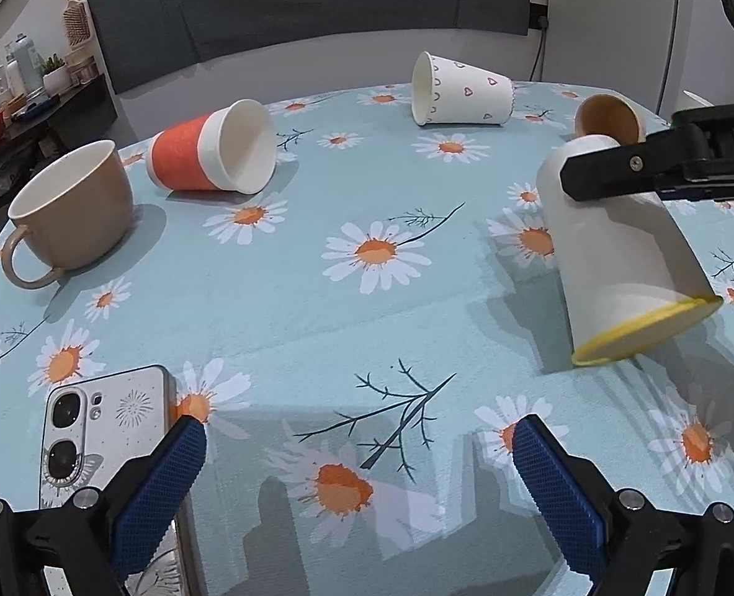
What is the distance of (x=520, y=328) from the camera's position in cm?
18.0

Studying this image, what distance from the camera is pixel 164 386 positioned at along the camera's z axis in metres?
0.153

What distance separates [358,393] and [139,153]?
399 millimetres

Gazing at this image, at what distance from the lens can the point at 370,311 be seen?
19.1 centimetres

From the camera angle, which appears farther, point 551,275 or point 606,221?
point 551,275

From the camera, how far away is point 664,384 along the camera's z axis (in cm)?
15.0

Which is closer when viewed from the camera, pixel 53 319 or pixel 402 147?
pixel 53 319

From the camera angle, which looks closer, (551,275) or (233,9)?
(551,275)

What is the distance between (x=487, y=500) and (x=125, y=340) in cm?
19.9

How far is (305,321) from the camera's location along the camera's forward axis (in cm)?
18.9

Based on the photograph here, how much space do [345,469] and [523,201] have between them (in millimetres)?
219

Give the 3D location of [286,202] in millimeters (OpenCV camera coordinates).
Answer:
(-57, -69, 264)

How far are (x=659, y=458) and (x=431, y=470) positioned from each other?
0.110 meters

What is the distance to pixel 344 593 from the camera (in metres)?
0.104

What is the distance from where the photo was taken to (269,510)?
12.6 centimetres

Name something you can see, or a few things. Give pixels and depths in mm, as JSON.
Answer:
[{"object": "heart-print cup", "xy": [464, 91], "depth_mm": 308}, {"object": "beige mug", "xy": [73, 212], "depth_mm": 192}, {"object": "phone", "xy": [104, 435], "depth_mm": 132}, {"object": "daisy tablecloth", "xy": [296, 311], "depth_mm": 194}, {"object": "orange-sleeved cup", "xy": [216, 156], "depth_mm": 226}]

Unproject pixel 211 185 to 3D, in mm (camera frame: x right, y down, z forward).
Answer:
(-111, -82, 252)

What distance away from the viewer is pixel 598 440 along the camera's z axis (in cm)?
13.7
